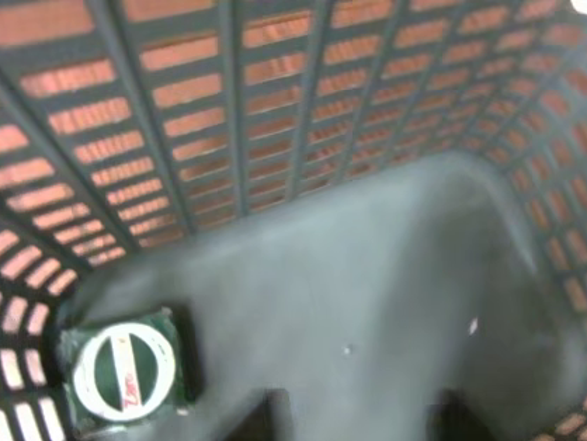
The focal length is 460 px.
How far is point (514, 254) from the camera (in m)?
0.395
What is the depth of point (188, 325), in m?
0.316
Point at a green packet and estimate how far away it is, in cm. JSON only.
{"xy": [120, 357], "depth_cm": 27.9}
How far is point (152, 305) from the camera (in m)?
0.313
